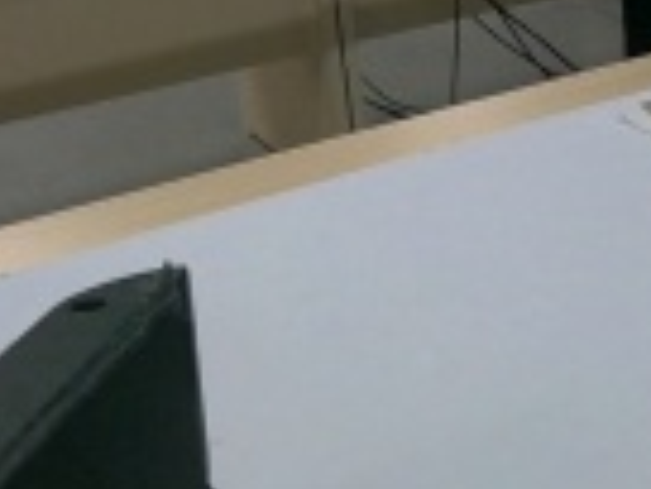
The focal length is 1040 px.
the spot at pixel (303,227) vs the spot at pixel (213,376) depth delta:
92 mm
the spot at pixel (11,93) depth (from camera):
1591 mm
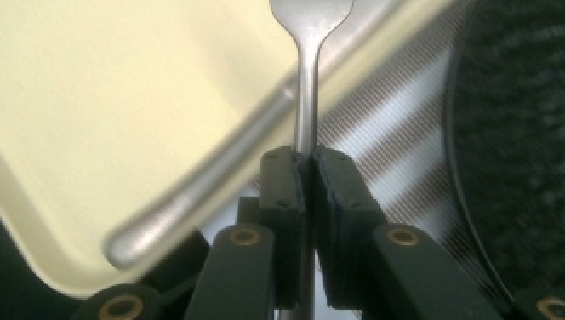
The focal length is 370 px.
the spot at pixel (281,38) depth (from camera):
168 mm
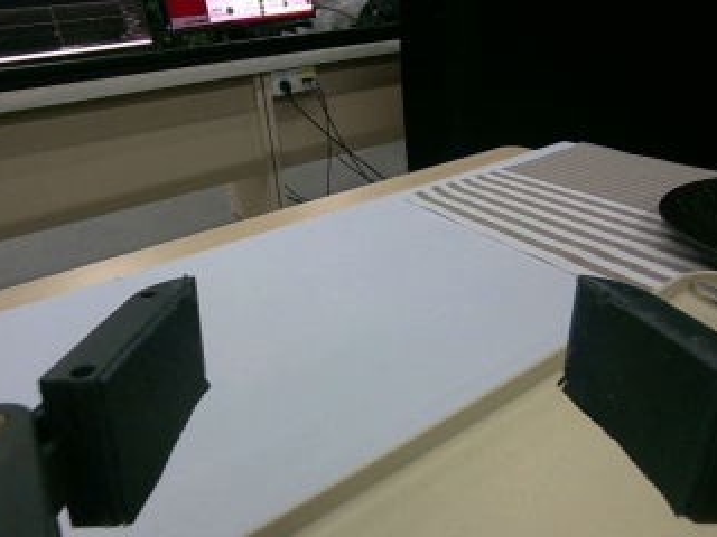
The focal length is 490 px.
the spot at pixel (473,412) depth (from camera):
247 mm
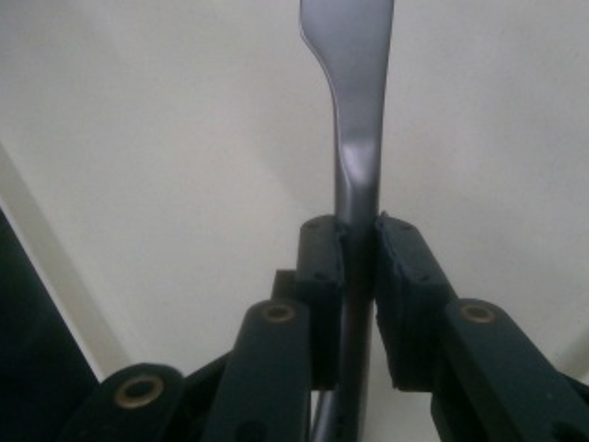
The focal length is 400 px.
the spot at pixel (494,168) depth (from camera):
147 mm
